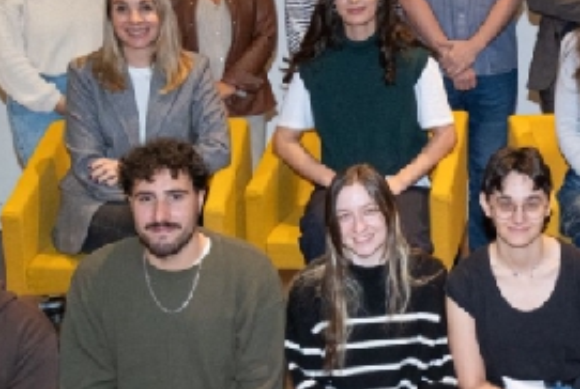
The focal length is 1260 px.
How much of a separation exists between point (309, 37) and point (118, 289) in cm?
123

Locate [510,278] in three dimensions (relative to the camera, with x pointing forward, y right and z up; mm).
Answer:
(2979, 525, -202)

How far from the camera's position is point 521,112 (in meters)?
5.64

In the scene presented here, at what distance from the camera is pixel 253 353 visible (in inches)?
117

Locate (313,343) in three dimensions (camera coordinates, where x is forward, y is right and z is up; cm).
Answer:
(300, 6, -35)

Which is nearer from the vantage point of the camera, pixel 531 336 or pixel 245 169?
pixel 531 336

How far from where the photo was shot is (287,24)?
4597 millimetres

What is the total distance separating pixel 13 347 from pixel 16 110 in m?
1.74

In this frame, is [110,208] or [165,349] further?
[110,208]

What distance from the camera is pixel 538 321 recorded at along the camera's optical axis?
295 cm

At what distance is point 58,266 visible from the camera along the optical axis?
3.89m

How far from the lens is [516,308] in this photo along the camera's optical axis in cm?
295

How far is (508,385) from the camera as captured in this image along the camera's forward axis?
301 centimetres

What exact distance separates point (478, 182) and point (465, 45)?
53cm

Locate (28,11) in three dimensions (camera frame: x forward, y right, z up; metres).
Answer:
(4.43, -0.88, 0.62)

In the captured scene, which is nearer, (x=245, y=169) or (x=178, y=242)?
(x=178, y=242)

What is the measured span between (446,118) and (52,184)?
1.27m

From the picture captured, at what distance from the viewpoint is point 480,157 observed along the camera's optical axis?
453cm

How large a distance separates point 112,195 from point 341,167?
2.27 ft

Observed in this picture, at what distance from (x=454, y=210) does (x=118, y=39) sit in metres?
1.14

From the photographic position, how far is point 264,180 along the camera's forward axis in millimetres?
3982
